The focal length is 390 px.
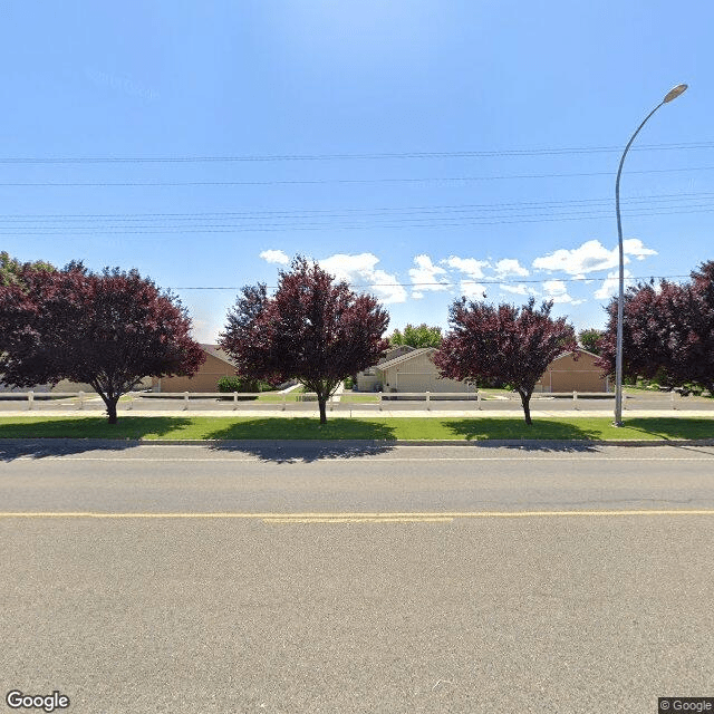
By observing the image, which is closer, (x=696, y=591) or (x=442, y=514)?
(x=696, y=591)

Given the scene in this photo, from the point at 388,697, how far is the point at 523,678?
1.00m

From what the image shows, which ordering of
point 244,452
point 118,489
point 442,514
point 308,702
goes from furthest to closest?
point 244,452 → point 118,489 → point 442,514 → point 308,702

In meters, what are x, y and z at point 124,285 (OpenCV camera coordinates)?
(-8.69, -2.69, 14.64)

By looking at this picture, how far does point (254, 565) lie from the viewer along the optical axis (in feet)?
14.7

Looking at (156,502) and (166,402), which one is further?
(166,402)

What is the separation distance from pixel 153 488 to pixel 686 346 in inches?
718

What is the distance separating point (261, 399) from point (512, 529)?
23.1 m

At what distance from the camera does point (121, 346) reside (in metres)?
14.5

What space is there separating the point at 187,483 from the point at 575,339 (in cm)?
1654

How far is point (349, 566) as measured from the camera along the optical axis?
445 cm

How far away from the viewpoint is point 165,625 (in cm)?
342

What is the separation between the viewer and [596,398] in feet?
95.3

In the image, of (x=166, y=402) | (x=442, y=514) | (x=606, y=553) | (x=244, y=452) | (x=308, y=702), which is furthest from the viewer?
(x=166, y=402)

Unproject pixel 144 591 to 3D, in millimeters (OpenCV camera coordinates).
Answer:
(-2127, 2350, 3920)

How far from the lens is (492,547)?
493 cm

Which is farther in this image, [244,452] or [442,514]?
[244,452]

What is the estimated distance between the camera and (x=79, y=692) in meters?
2.69

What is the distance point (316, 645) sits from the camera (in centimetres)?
317

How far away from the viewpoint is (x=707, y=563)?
447cm

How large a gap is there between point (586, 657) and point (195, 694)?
2.90 m

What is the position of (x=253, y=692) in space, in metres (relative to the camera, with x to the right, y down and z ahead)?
(-0.71, 2.31, 2.70)

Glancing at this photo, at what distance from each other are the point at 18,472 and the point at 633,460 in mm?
14890
